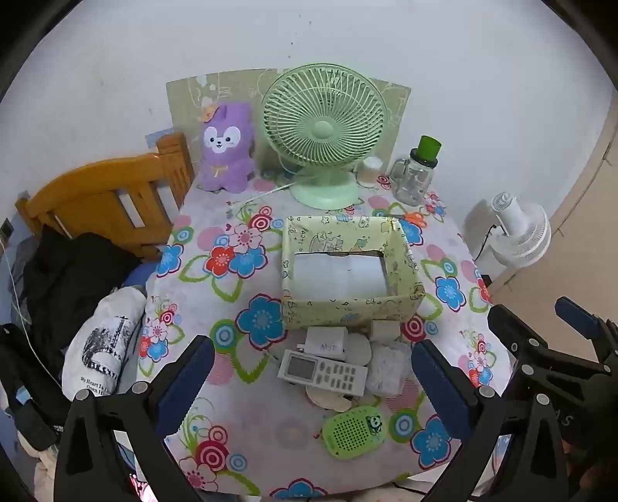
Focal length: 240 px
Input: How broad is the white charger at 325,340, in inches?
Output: 2.3 in
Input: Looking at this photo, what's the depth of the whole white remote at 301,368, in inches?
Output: 12.1 in
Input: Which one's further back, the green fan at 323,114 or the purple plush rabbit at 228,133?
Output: The purple plush rabbit
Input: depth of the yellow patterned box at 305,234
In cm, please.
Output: 39.7 cm
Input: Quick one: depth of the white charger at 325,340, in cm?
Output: 32.7 cm
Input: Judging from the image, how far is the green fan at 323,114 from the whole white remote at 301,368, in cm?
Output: 37.8 cm
